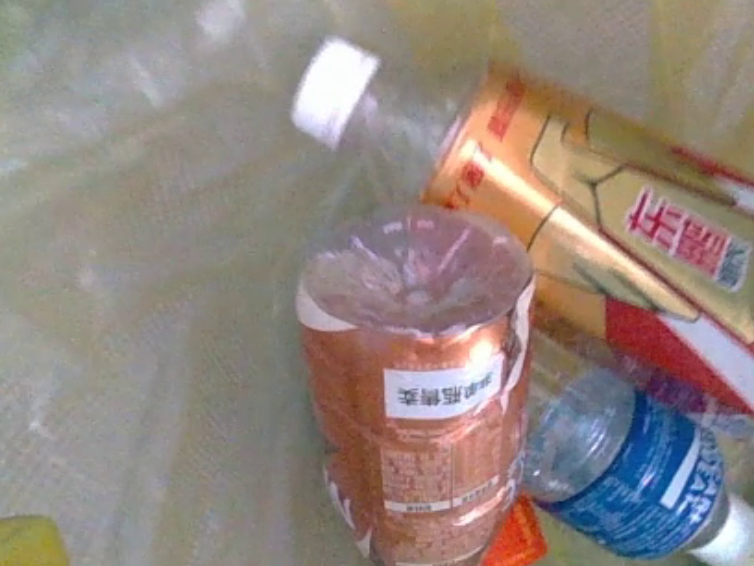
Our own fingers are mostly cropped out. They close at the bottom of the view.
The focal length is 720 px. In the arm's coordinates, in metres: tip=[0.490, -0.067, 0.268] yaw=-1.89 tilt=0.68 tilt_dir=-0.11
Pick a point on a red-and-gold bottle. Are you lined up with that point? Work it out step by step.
Red-and-gold bottle: pixel (656, 246)
Going straight down, the gripper lands at: (479, 498)
Offset right in the image ≈ 0.049 m
Offset up in the image ≈ 0.067 m
Image right, in the arm's axes = (cos(yaw), sin(yaw)) = (cos(-1.89), sin(-1.89)) = (-0.314, -0.949)
Image up, in the arm's axes = (-sin(yaw), cos(yaw)) = (0.949, -0.314)
Move = offset right × image right + offset up × image up = 0.049 × (-0.314, -0.949) + 0.067 × (0.949, -0.314) = (0.048, -0.068) m
Goal = tip + move = (0.490, -0.067) + (0.048, -0.068) = (0.538, -0.135) m
Length of the move = √(0.048² + (-0.068)²) = 0.083 m
Lined up (within 0.02 m)? 0.083 ≥ 0.02, so no
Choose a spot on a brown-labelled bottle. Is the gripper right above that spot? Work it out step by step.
Brown-labelled bottle: pixel (416, 442)
Going straight down, the gripper lands at: (479, 498)
Offset right in the image ≈ -0.012 m
Offset up in the image ≈ 0.014 m
Image right, in the arm's axes = (cos(yaw), sin(yaw)) = (cos(-1.89), sin(-1.89)) = (-0.314, -0.949)
Image up, in the arm's axes = (-sin(yaw), cos(yaw)) = (0.949, -0.314)
Move = offset right × image right + offset up × image up = -0.012 × (-0.314, -0.949) + 0.014 × (0.949, -0.314) = (0.017, 0.007) m
Goal = tip + move = (0.490, -0.067) + (0.017, 0.007) = (0.507, -0.060) m
Length of the move = √(0.017² + 0.007²) = 0.018 m
Lined up (within 0.02 m)? 0.018 < 0.02, so yes
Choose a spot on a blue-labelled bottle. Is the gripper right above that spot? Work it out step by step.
Blue-labelled bottle: pixel (629, 478)
Going straight down, the gripper lands at: (479, 498)
Offset right in the image ≈ 0.046 m
Offset up in the image ≈ 0.001 m
Image right, in the arm's axes = (cos(yaw), sin(yaw)) = (cos(-1.89), sin(-1.89)) = (-0.314, -0.949)
Image up, in the arm's axes = (-sin(yaw), cos(yaw)) = (0.949, -0.314)
Move = offset right × image right + offset up × image up = 0.046 × (-0.314, -0.949) + 0.001 × (0.949, -0.314) = (-0.013, -0.044) m
Goal = tip + move = (0.490, -0.067) + (-0.013, -0.044) = (0.477, -0.111) m
Length of the move = √((-0.013)² + (-0.044)²) = 0.046 m
Lined up (within 0.02 m)? 0.046 ≥ 0.02, so no
